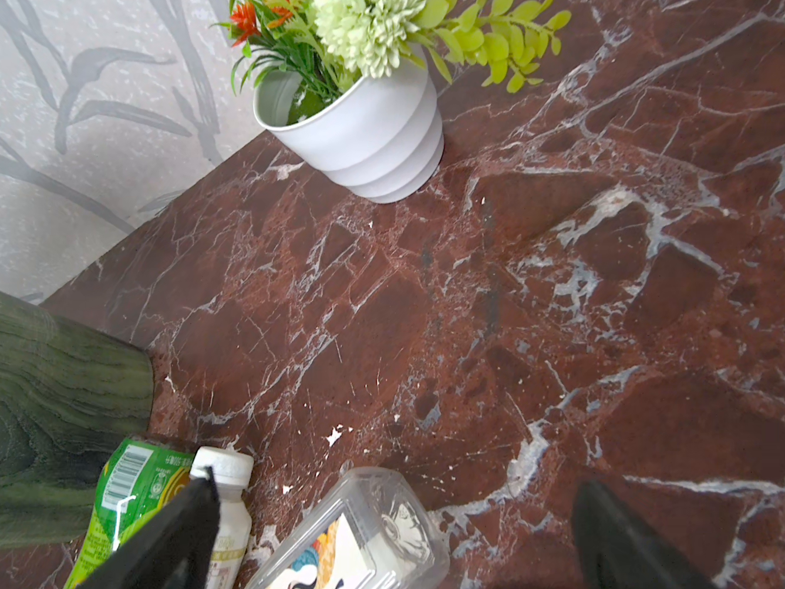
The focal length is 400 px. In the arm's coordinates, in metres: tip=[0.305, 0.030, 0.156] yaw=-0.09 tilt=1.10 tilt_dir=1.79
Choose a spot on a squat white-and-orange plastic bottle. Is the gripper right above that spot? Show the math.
Squat white-and-orange plastic bottle: at (230, 464)
Going straight down, the gripper lands at: (534, 514)
Gap right in the picture ≈ -0.192 m
Gap up in the picture ≈ 0.032 m
Picture right, in the arm's axes = (cos(yaw), sin(yaw)) = (cos(-0.09), sin(-0.09)) = (0.996, -0.090)
Picture up, in the arm's axes = (-sin(yaw), cos(yaw)) = (0.090, 0.996)
Move = gap right × picture right + gap up × picture up = -0.192 × (0.996, -0.090) + 0.032 × (0.090, 0.996) = (-0.188, 0.049) m
New position = tip + move = (0.305, 0.030) + (-0.188, 0.049) = (0.117, 0.079) m
Distance to move = √((-0.188)² + 0.049²) = 0.194 m
Lined up (within 0.02 m)? 0.194 ≥ 0.02, so no
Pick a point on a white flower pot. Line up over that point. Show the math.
White flower pot: at (371, 139)
Going straight down, the gripper lands at: (534, 514)
Gap right in the picture ≈ -0.050 m
Gap up in the picture ≈ 0.206 m
Picture right, in the arm's axes = (cos(yaw), sin(yaw)) = (cos(-0.09), sin(-0.09)) = (0.996, -0.090)
Picture up, in the arm's axes = (-sin(yaw), cos(yaw)) = (0.090, 0.996)
Move = gap right × picture right + gap up × picture up = -0.050 × (0.996, -0.090) + 0.206 × (0.090, 0.996) = (-0.031, 0.210) m
New position = tip + move = (0.305, 0.030) + (-0.031, 0.210) = (0.274, 0.240) m
Distance to move = √((-0.031)² + 0.210²) = 0.212 m
Already lined up (within 0.02 m)? 0.212 ≥ 0.02, so no
